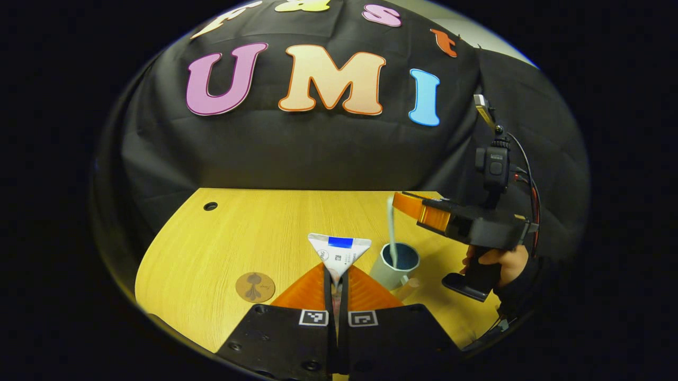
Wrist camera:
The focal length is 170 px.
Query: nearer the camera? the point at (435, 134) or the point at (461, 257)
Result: The point at (461, 257).
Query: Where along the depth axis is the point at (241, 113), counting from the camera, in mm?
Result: 421 mm.
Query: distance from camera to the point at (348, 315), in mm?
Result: 61 mm.
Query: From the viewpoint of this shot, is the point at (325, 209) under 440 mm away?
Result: No.
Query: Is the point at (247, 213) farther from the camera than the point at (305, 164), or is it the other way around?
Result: The point at (305, 164).
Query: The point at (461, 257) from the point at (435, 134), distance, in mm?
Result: 547 mm.
